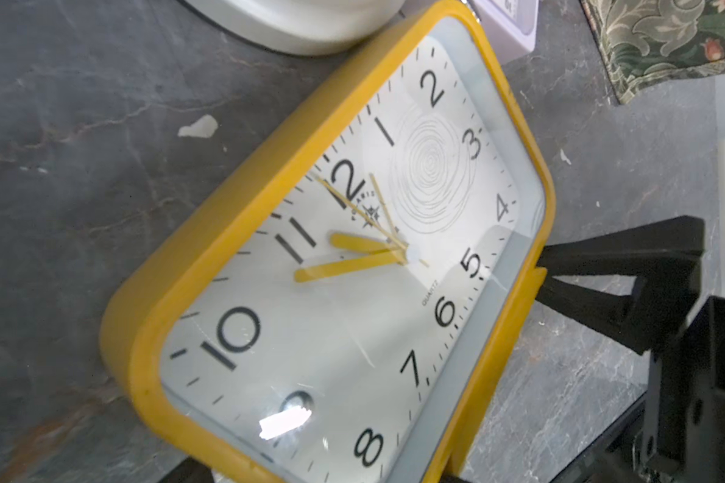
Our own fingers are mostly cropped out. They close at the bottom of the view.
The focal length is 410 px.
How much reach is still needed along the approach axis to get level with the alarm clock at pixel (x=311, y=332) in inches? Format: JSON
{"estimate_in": 1.0}

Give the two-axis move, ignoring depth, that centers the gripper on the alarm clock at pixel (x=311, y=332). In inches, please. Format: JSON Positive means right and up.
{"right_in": -1.0, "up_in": 0.7}

